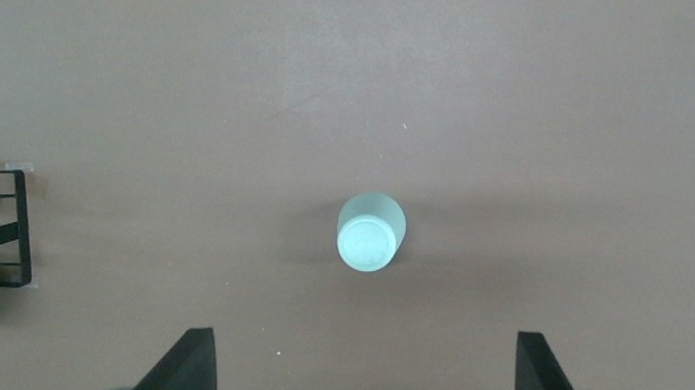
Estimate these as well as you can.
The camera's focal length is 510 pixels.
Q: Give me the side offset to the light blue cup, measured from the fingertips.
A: Left: 1.9 centimetres.
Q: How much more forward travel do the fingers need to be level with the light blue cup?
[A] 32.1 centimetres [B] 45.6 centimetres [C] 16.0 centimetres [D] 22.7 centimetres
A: [A]
